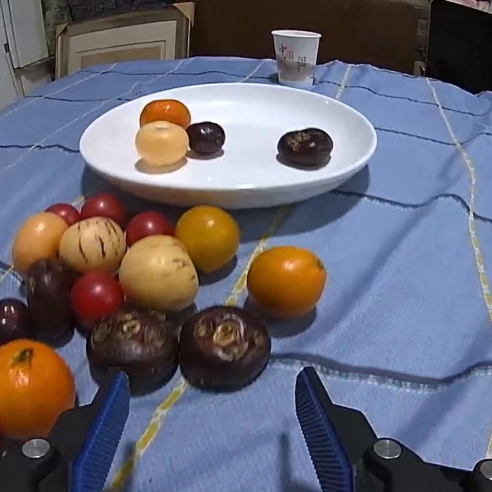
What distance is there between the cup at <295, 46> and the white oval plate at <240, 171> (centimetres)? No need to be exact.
31 cm or so.
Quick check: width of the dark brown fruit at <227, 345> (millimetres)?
Best guess: 40 mm.
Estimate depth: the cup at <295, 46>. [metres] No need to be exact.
It's roughly 0.46 m from the lens.
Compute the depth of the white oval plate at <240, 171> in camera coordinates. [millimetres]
Somewhere near 295 mm.
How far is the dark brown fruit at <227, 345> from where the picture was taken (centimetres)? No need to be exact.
The camera is 16 cm from the dark brown fruit at <227, 345>.
